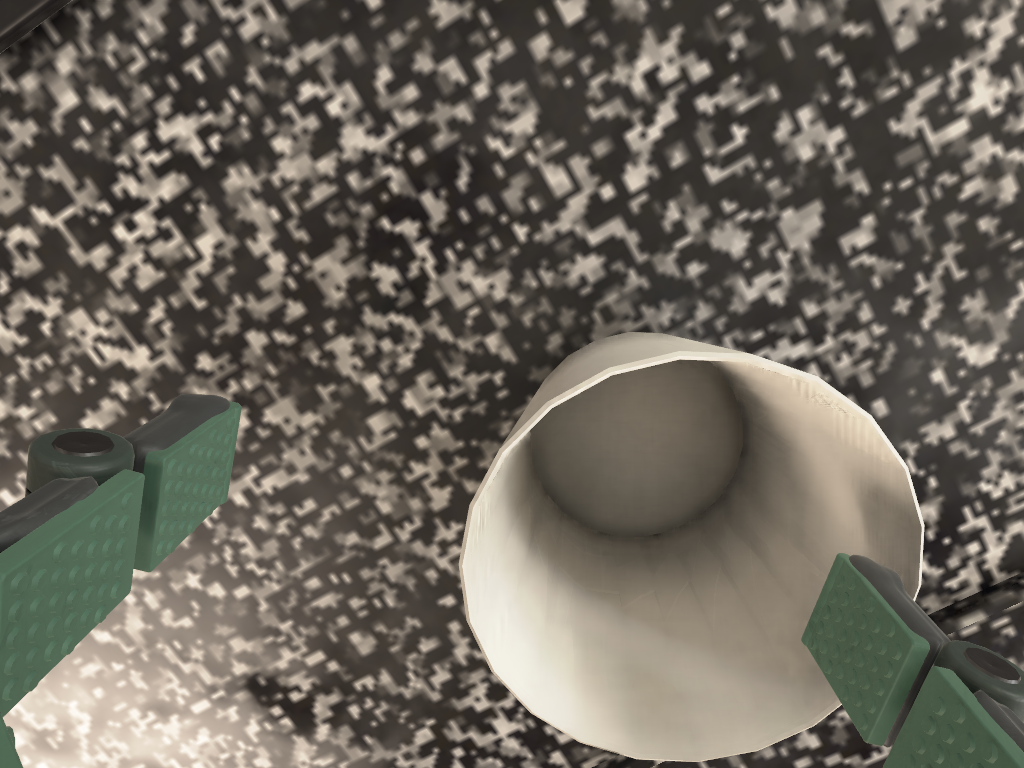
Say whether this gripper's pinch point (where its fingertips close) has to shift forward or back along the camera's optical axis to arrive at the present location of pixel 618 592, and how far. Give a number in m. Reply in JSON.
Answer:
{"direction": "forward", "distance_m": 0.066}

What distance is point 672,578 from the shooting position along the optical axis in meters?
0.239

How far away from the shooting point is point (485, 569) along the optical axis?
0.609ft

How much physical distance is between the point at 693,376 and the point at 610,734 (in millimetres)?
114

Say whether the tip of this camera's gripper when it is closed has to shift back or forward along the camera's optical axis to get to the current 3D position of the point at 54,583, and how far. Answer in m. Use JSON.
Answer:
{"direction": "back", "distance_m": 0.065}

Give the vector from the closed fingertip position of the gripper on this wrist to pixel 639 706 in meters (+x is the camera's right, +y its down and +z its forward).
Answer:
(0.030, 0.053, 0.027)

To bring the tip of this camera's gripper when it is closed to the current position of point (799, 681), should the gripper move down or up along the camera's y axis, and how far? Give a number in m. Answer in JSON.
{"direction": "down", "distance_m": 0.044}

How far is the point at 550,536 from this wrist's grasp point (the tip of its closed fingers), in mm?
74

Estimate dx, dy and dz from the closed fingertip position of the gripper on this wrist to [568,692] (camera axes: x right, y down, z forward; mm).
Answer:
(10, 48, 22)

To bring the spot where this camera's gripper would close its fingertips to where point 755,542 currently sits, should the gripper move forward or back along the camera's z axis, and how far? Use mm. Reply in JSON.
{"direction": "forward", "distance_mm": 61}

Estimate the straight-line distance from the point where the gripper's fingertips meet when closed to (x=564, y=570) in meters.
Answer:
0.070

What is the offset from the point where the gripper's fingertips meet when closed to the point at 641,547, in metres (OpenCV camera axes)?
(0.041, 0.024, 0.087)

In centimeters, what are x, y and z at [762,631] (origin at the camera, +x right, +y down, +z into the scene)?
(7.0, 7.0, 20.7)

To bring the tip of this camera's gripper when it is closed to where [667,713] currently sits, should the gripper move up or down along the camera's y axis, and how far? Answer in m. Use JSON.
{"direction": "down", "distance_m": 0.055}

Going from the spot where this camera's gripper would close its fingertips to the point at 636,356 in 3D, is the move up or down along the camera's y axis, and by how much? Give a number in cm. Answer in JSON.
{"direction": "up", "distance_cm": 3.9}

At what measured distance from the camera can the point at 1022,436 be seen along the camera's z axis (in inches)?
9.92

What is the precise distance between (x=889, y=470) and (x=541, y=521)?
110 millimetres

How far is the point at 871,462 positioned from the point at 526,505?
0.339 feet

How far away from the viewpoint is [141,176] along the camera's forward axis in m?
0.234

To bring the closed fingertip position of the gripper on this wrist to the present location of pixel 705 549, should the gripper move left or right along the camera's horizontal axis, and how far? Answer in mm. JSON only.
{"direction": "right", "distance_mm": 60}
